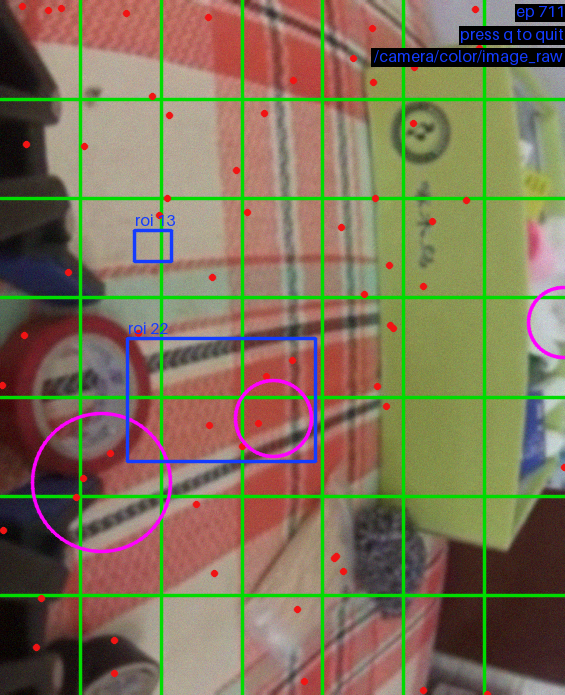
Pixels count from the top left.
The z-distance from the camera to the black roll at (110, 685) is 0.155 meters.
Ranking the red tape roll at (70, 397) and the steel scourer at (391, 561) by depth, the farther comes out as the steel scourer.
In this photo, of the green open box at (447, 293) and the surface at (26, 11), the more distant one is the green open box at (447, 293).
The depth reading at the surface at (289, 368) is 0.249 meters.
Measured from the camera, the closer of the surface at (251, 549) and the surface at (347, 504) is the surface at (251, 549).
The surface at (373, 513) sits 0.309 meters from the camera.
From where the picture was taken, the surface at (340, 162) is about 0.273 meters away.
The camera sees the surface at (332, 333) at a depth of 0.274 meters.
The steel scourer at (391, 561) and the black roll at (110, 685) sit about 0.187 meters from each other.
